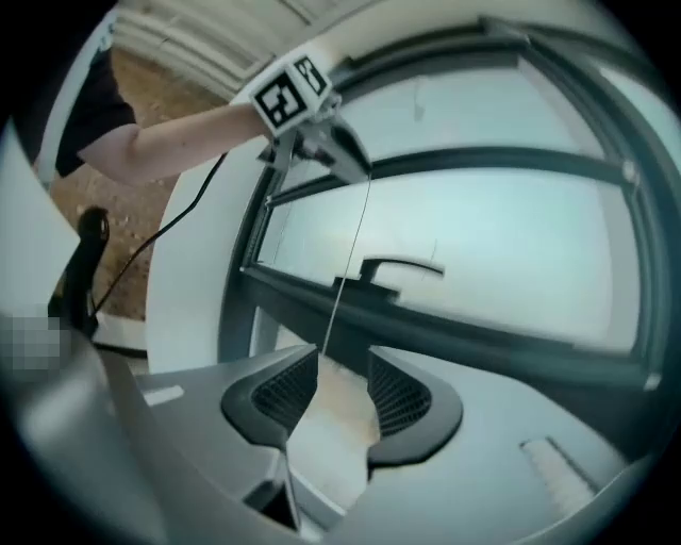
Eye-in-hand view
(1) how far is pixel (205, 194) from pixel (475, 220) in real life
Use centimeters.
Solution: It's about 65.5 centimeters.
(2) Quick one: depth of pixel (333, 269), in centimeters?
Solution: The camera is 33.2 centimeters from pixel (333, 269).
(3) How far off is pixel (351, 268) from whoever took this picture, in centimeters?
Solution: I'd say 30.5 centimeters.
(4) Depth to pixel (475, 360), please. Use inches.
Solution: Pixel (475, 360) sits about 4.3 inches away.
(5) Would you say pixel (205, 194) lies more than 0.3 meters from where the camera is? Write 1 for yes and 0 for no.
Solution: 1
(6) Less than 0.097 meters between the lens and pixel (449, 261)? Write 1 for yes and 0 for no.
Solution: 0
